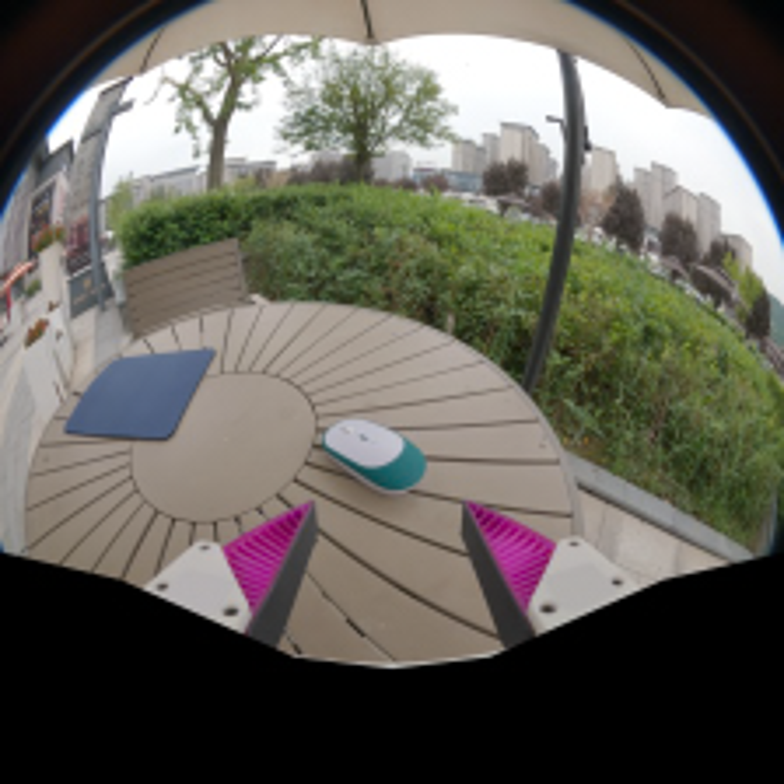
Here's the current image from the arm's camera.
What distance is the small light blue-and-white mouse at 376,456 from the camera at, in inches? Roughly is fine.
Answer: Roughly 10 in.
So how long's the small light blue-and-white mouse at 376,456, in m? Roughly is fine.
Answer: My estimate is 0.10 m.
